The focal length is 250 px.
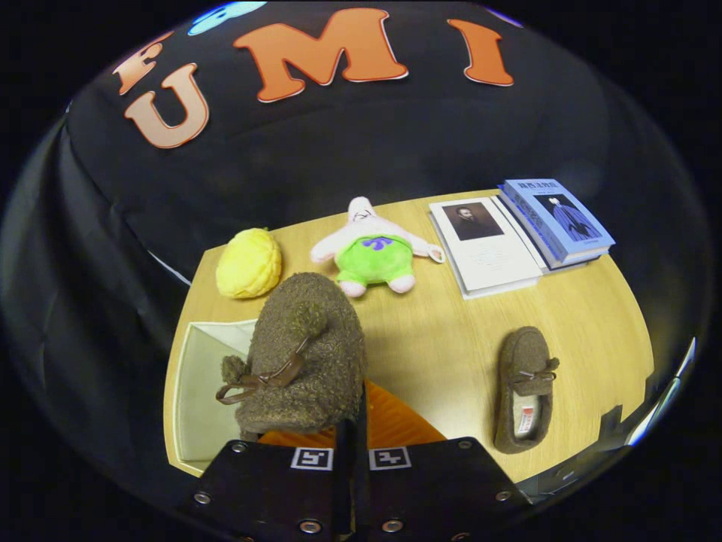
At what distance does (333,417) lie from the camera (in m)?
0.089

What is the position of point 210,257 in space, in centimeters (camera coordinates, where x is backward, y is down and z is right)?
(-69.8, -5.7, -49.0)

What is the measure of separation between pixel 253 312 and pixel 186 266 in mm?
664

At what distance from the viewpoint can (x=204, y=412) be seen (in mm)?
257

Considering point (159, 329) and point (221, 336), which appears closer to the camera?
point (221, 336)

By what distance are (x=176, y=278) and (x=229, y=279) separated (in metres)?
0.657

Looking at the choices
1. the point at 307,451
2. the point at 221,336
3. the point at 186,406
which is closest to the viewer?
the point at 307,451

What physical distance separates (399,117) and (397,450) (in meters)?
0.665

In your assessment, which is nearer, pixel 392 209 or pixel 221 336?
pixel 221 336

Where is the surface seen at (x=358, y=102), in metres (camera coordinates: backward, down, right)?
(-0.455, -0.462, -0.002)

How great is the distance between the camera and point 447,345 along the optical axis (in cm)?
37.9

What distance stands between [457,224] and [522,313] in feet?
0.838

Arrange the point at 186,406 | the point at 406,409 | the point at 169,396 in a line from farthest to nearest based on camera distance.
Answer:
the point at 169,396 > the point at 186,406 > the point at 406,409

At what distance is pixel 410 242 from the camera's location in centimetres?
45.7

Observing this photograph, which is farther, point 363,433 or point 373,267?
point 373,267

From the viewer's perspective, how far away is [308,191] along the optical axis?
670 millimetres

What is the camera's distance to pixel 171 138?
451mm

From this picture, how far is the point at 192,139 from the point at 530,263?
90.3 centimetres

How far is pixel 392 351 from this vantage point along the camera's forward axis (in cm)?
39.7

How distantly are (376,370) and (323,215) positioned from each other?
546 mm

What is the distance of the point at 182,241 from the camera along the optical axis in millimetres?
790

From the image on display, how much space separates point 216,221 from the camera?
0.737 meters

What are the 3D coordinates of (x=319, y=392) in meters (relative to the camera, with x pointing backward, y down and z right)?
(-0.097, 0.062, -0.018)
